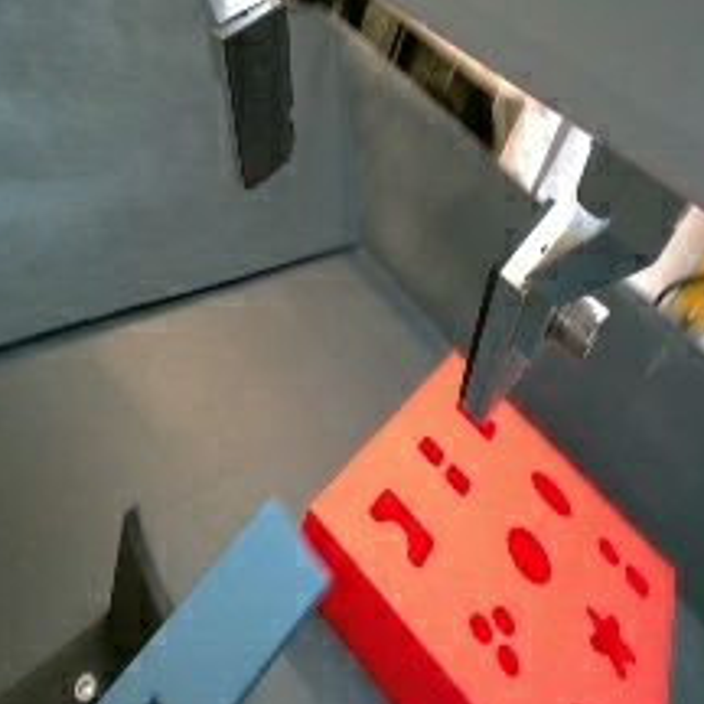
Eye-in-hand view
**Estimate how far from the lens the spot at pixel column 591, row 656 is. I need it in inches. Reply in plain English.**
The spot at pixel column 591, row 656 appears at a camera distance of 13.0 in.

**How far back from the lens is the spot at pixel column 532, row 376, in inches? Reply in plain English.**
From where the picture was taken, the spot at pixel column 532, row 376 is about 21.3 in away.

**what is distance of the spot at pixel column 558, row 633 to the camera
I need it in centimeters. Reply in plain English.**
In camera coordinates, the spot at pixel column 558, row 633 has a depth of 33.1 cm.

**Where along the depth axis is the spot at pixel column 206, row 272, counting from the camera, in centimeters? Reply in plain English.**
The distance from the camera to the spot at pixel column 206, row 272 is 46.0 cm.

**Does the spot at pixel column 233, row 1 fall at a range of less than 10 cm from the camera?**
No.

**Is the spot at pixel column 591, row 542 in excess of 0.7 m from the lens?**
No.

